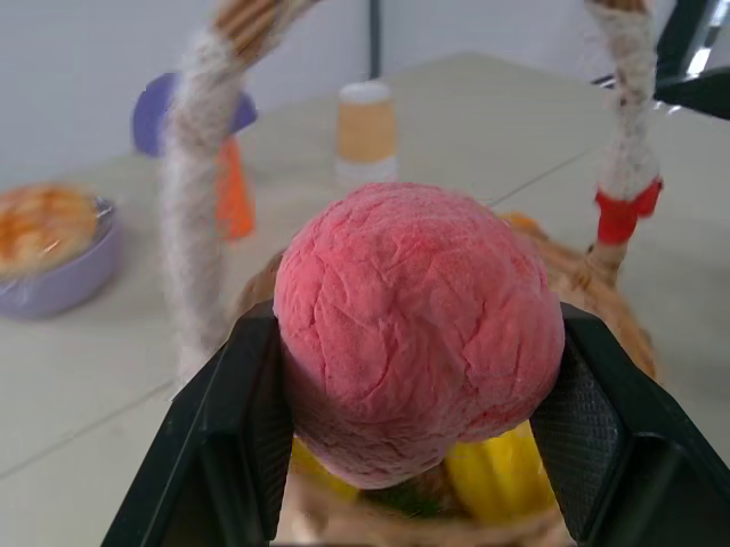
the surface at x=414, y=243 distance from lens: 7.0 centimeters
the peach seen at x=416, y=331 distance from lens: 6.7 centimeters
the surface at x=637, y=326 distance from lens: 20.6 centimeters
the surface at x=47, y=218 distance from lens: 33.1 centimeters
